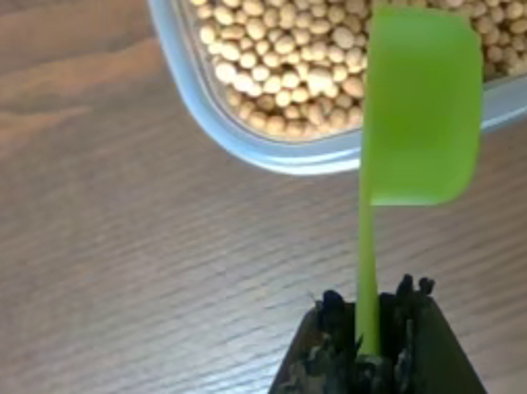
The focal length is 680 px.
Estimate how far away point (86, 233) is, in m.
0.279
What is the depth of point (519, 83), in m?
0.215
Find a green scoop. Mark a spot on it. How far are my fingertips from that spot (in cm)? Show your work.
Where the fingertips would meet: pixel (351, 368), depth: about 9.5 cm
Green scoop: pixel (422, 104), depth: about 13.0 cm
Ahead = object depth - fingertip depth = 13.0 - 9.5 = 3.5 cm
Right of the fingertips: about 1.4 cm
Down from the fingertips: about -3.8 cm
Distance = sqrt(ahead^2 + right^2 + down^2) = sqrt(3.5^2 + 1.4^2 + (-3.8)^2) = 5.4 cm
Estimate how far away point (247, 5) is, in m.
0.225
